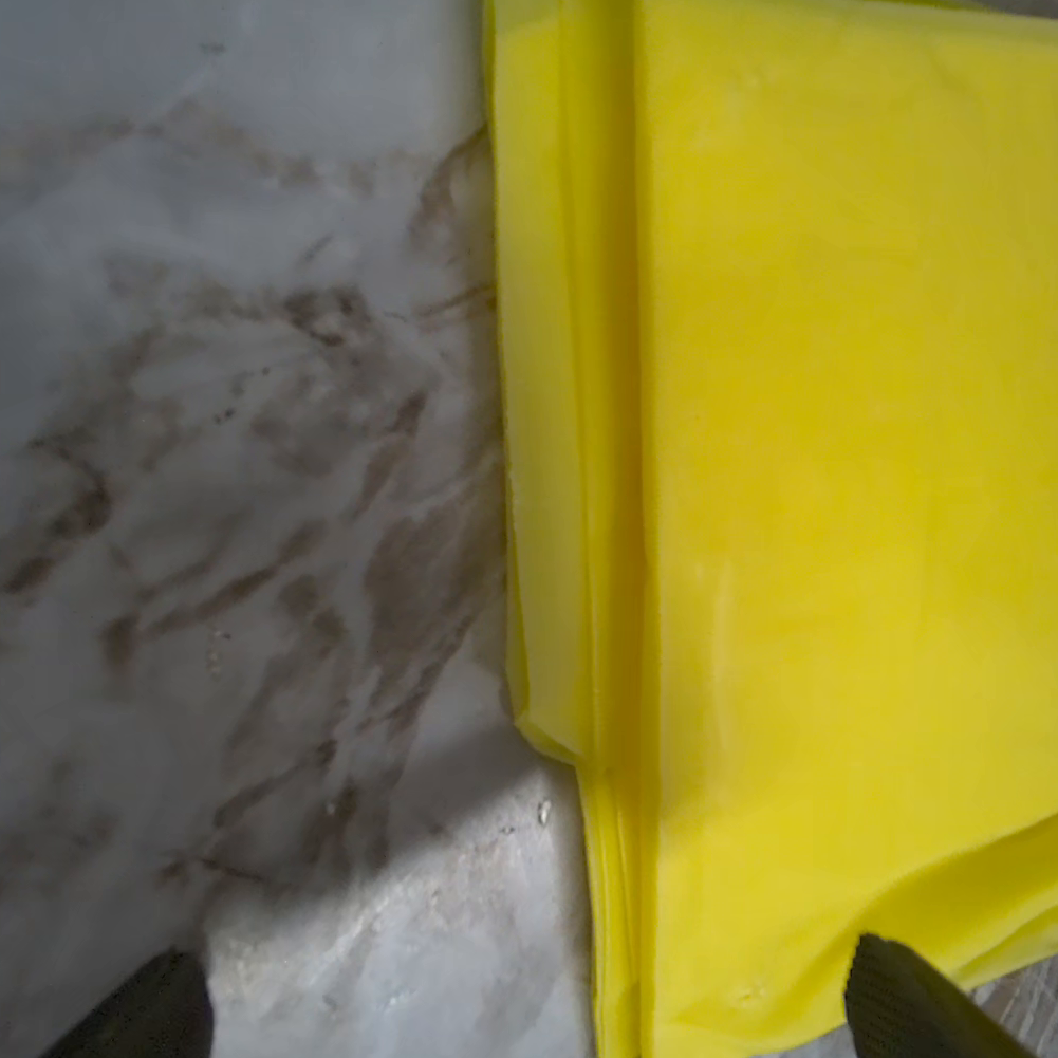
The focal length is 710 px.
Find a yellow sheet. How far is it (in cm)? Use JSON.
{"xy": [1003, 244], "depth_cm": 12.4}
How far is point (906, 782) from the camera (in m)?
0.135
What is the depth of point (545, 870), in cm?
12.1
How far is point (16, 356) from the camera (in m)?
0.080
